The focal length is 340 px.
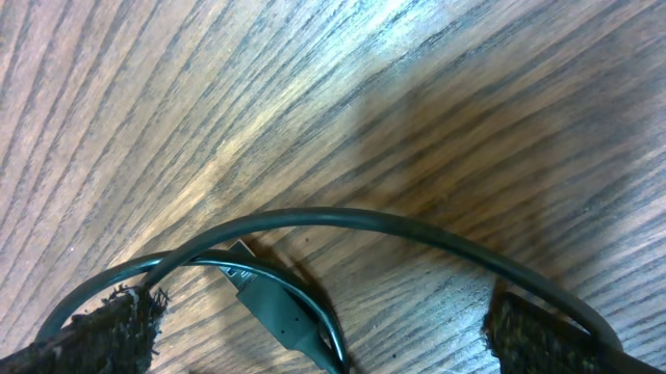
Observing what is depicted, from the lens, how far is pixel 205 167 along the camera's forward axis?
110mm

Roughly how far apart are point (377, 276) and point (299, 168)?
1.61 inches

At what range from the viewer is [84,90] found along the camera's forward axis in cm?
11.5

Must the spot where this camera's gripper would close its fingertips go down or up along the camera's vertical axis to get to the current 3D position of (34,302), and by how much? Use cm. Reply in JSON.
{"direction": "down", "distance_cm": 2.0}

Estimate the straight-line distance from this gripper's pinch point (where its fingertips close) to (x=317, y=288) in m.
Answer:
0.016

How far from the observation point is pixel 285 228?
0.354 ft

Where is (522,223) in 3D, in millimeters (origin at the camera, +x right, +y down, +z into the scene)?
(51, 10, 88)

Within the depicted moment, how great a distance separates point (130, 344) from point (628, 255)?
0.408 feet

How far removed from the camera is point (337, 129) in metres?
0.095

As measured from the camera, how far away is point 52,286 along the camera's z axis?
0.149 metres

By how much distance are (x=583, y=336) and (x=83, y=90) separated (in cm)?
15.8

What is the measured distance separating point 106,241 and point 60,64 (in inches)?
2.60

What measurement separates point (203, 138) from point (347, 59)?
0.052 m

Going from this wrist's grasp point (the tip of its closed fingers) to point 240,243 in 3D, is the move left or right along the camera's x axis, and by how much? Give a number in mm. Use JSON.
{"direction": "left", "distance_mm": 29}

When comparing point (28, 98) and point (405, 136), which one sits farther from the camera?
point (28, 98)

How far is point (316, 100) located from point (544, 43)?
0.056 metres

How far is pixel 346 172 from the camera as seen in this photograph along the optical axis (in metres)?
0.097

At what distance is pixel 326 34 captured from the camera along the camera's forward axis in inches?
3.49

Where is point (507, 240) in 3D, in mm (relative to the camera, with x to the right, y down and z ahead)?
(48, 15, 90)

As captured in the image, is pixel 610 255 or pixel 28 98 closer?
pixel 610 255

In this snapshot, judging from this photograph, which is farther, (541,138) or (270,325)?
(270,325)

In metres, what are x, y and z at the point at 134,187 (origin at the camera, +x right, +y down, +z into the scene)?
(-0.070, 0.001, 0.120)

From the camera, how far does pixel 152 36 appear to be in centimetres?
10.3

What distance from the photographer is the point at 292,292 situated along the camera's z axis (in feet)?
0.350

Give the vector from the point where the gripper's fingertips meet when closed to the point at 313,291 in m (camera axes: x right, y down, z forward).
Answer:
(-0.005, 0.000, 0.016)
